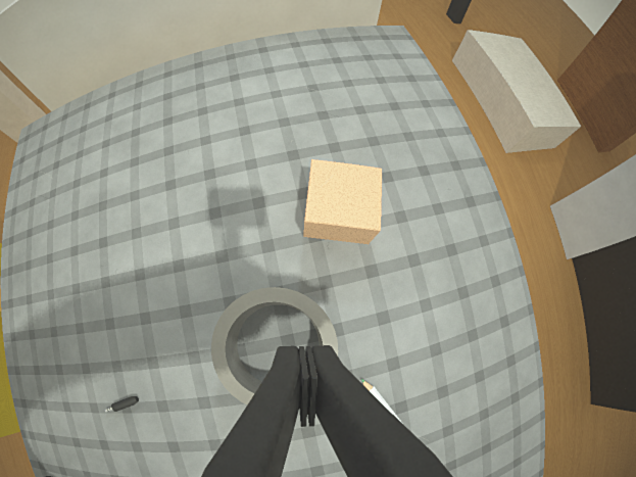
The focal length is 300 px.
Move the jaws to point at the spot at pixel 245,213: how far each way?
left by 4.7 cm, up by 6.7 cm
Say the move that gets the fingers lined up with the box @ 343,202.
right by 4.1 cm, up by 7.7 cm
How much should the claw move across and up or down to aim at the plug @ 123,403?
left by 17.3 cm, down by 12.0 cm
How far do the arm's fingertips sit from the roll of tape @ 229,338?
12.3 cm
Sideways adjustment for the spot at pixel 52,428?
left by 29.7 cm
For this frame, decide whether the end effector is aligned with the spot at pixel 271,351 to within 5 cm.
nope
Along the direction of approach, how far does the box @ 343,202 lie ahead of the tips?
12.9 cm
